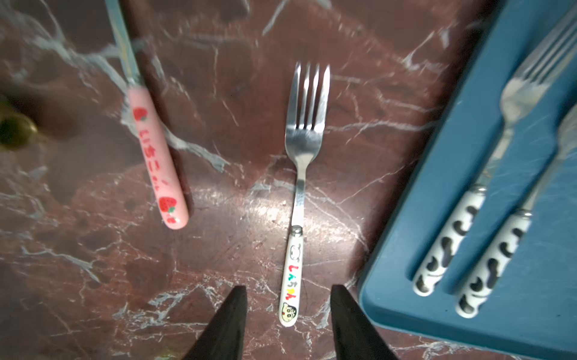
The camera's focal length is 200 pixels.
To look directly at the blue tray at (x=526, y=321), should a person facing the camera head-on turn left or right? Left
The blue tray at (x=526, y=321) would linger in the frame longest under a pan in which direction, right or left? Right
